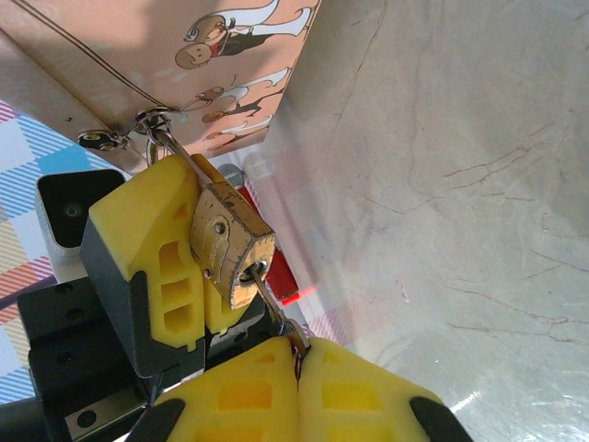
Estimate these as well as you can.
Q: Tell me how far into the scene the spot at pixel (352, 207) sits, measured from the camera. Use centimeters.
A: 19.4 cm.
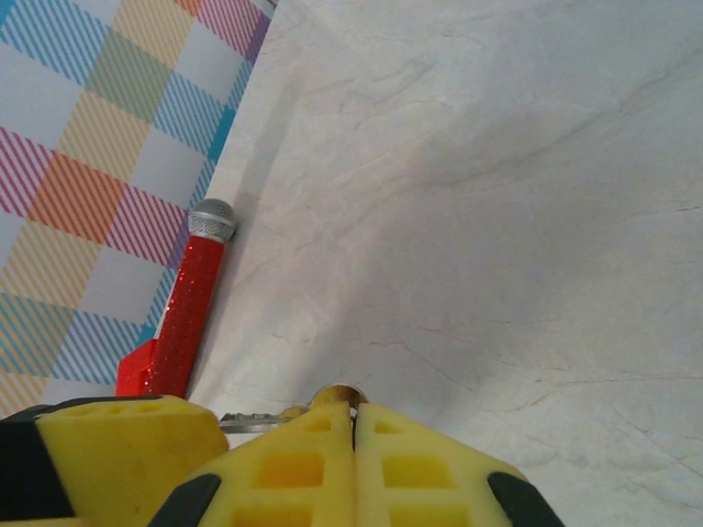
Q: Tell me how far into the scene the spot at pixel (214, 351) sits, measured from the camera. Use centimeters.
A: 43.6 cm.
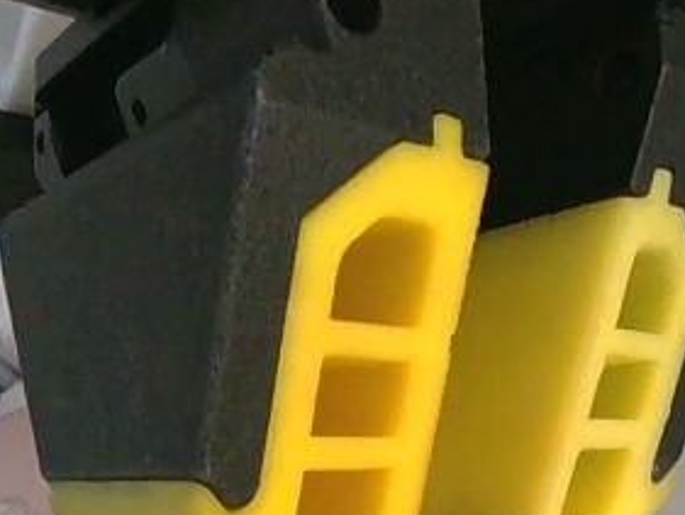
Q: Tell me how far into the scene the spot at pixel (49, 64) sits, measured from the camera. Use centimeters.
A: 12.3 cm.
